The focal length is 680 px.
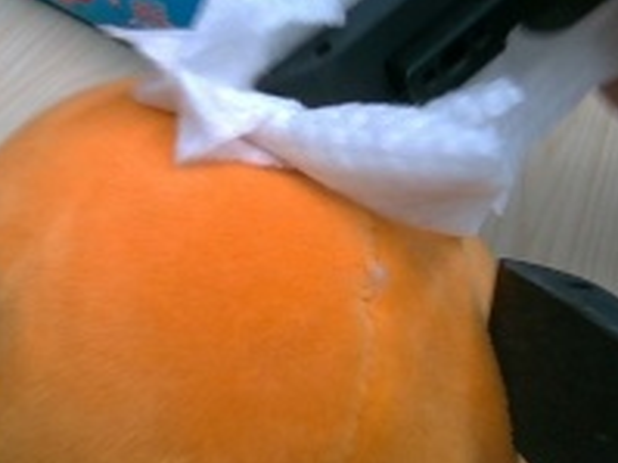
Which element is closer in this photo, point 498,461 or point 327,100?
point 498,461

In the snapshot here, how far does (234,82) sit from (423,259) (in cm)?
4.1

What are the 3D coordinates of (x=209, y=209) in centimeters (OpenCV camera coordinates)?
(-1.5, -0.3, 10.1)

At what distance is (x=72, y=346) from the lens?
0.087m

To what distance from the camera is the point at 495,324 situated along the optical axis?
3.93 inches

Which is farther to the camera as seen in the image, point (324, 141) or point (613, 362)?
point (324, 141)

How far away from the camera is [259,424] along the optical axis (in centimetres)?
8.8

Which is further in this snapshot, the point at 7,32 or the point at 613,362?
the point at 7,32

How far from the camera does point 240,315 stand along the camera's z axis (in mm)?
93

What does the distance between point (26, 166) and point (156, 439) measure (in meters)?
0.045

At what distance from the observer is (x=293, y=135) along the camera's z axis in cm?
10.4

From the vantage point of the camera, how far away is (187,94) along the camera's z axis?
0.105 metres

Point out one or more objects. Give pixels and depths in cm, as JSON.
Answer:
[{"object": "ball", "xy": [212, 346], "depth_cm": 9.0}]

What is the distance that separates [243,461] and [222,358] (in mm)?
13

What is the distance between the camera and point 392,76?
115mm

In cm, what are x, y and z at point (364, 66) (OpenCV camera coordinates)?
(0.8, -2.6, 11.3)

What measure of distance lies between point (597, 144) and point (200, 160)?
0.221 metres

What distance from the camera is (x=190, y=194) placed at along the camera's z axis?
0.335 ft
